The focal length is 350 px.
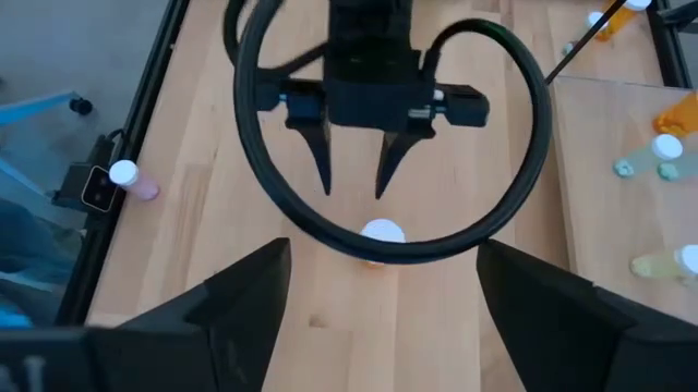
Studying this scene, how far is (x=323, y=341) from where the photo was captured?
37.5cm

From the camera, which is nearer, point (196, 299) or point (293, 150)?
point (196, 299)

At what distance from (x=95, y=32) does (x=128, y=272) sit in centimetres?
156.1

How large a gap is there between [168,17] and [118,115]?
1052 millimetres

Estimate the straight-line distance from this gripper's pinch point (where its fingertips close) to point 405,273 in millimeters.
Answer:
310

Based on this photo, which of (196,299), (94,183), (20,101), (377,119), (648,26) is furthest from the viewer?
(20,101)

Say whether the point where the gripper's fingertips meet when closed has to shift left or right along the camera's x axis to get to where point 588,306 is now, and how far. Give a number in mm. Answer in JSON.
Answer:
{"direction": "right", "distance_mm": 34}

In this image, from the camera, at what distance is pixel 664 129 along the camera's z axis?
42.6 cm

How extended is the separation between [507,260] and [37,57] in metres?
1.943

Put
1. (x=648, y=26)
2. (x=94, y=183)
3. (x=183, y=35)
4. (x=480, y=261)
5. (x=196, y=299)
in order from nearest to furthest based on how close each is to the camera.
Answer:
(x=196, y=299), (x=480, y=261), (x=94, y=183), (x=183, y=35), (x=648, y=26)

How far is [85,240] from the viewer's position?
395 millimetres

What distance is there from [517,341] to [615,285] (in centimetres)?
37.5

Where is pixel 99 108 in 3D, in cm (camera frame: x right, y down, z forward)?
(-96.7, -32.1, 135.6)

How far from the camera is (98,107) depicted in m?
1.358

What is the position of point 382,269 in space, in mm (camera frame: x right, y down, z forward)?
(40, 91, 404)

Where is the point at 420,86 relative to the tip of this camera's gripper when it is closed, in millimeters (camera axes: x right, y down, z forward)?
(28, -74, 79)

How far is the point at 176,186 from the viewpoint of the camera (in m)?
0.425

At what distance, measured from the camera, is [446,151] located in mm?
460

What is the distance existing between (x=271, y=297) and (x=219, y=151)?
1.277ft

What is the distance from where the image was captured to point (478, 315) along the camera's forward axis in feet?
1.287

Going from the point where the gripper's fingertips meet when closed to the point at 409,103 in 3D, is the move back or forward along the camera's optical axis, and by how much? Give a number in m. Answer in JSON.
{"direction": "forward", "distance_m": 0.085}

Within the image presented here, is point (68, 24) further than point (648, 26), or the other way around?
point (68, 24)

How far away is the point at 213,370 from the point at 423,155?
1.385ft

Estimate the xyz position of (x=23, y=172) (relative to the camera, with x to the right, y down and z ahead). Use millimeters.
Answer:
(-1176, -64, 1259)

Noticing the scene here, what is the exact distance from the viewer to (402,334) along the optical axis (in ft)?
1.253

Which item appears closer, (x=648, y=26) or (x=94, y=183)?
(x=94, y=183)

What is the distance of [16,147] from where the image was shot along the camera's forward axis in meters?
1.287
